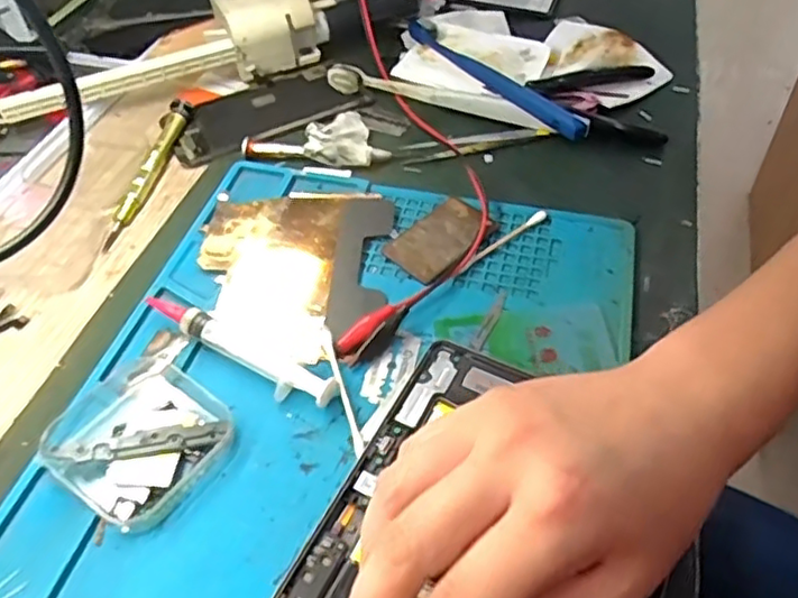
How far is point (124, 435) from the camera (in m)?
0.293
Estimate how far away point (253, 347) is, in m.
0.329
